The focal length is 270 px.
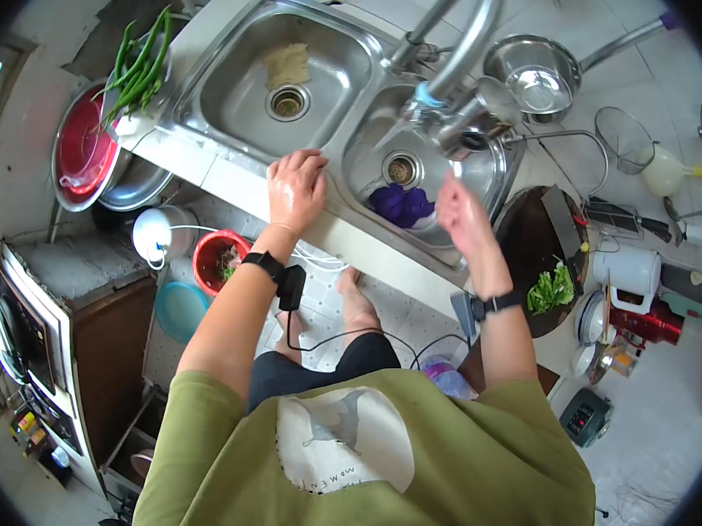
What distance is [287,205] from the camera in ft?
1.333

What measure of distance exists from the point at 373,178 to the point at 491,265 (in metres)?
0.384

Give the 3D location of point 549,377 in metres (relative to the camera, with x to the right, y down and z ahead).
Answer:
(0.743, 0.426, 0.731)

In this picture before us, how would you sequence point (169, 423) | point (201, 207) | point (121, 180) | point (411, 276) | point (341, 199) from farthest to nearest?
point (201, 207)
point (121, 180)
point (411, 276)
point (341, 199)
point (169, 423)

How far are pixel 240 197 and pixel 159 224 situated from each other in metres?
0.663

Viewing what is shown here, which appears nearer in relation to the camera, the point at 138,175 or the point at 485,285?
the point at 485,285

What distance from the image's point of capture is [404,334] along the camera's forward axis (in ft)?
4.662

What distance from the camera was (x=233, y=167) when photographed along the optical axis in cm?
41.8

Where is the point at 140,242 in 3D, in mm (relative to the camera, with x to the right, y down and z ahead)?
(-843, -82, 836)

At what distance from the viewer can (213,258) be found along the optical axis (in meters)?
1.052

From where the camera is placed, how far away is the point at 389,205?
1.993 ft

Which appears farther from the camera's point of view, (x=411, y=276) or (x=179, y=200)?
(x=179, y=200)

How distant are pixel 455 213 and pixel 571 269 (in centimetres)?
43.7

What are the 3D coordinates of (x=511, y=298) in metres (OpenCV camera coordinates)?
(0.366, 0.081, 0.533)

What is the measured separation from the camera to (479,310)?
0.362 metres

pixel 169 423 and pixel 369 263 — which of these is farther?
pixel 369 263

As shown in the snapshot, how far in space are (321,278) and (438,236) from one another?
767mm

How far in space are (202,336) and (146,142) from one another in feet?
1.333

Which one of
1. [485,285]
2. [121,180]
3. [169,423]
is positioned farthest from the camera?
[121,180]

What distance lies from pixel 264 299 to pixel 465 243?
0.308 meters

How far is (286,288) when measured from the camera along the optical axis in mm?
382

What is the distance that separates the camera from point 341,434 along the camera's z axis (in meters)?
0.252

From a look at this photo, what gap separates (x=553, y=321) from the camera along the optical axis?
0.566 metres
